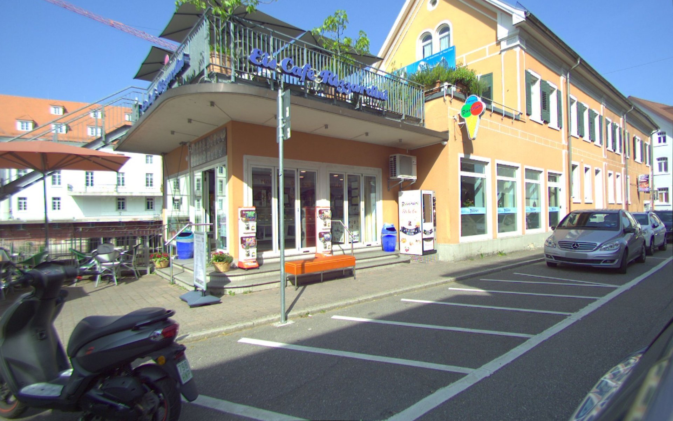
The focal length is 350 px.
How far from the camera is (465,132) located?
10.7 meters

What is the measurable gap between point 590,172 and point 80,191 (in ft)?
190

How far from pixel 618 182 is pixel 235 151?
2553cm

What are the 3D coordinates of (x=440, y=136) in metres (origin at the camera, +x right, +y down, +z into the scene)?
(3.12, -1.94, 10.01)

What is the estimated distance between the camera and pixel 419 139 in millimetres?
10147

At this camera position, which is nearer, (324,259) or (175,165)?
(324,259)

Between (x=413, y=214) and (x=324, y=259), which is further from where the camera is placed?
(x=413, y=214)

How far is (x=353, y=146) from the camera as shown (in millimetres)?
9572

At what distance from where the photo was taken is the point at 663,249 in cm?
1347

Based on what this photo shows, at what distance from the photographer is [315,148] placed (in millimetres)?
8760

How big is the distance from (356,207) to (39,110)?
6106 cm

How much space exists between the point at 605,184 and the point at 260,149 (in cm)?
2188

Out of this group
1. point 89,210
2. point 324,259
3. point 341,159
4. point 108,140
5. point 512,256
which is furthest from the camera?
point 89,210

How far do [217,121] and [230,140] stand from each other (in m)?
0.63

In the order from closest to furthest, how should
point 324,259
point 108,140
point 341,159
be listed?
point 324,259, point 341,159, point 108,140

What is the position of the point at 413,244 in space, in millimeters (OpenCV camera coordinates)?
(2387, 1076, 10201)

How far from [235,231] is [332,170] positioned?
3.04 meters

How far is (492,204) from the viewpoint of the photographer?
12.2 metres

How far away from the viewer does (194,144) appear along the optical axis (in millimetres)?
9203

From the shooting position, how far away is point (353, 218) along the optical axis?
10569 mm

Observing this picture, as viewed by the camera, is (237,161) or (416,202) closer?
(237,161)

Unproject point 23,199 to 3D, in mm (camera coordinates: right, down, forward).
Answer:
(-44101, -898, 49698)

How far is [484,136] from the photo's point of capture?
1150 cm
